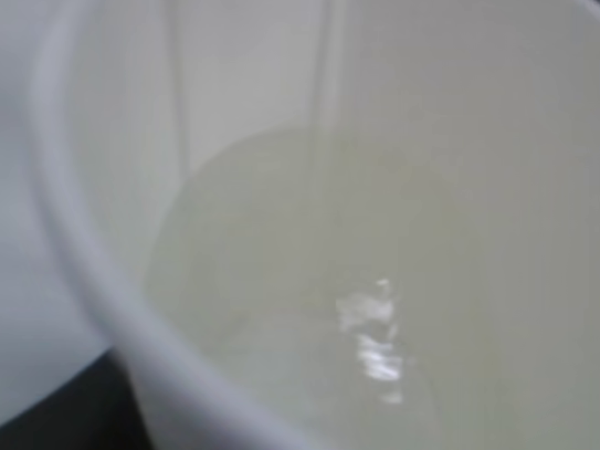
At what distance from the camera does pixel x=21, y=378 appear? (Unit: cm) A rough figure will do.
17 cm

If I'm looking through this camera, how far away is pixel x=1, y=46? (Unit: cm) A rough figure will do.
29 cm

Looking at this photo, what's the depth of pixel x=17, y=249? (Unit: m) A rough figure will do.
0.20 m

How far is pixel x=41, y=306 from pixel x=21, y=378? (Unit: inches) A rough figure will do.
1 in

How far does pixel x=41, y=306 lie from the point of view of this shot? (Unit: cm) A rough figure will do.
19 cm

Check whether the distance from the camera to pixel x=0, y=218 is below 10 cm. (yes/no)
no

